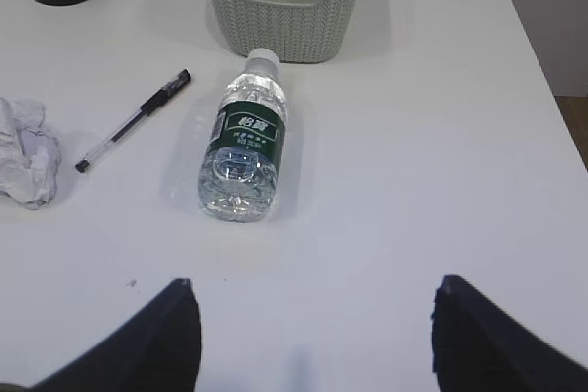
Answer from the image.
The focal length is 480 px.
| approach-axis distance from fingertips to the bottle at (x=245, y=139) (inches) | 10.1 |
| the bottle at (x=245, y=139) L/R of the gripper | left |
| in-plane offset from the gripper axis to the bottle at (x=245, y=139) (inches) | 1.9 left; 1.8 down |
